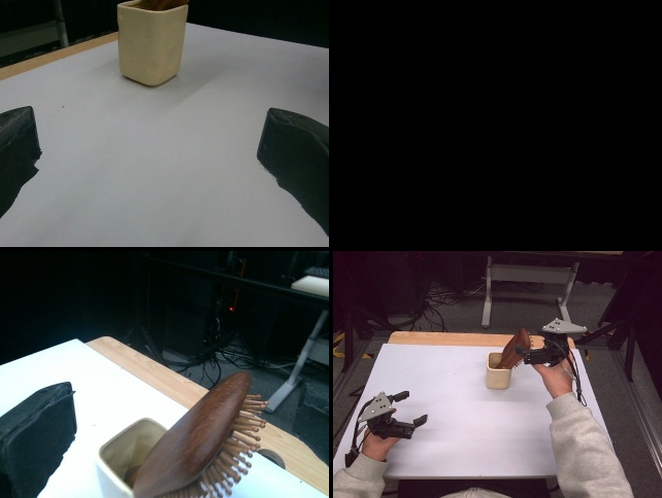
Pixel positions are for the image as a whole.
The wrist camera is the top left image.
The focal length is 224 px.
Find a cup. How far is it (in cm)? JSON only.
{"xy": [152, 43], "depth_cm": 30.5}
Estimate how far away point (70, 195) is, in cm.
19.8
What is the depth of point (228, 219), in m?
0.18
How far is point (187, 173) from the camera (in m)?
0.22
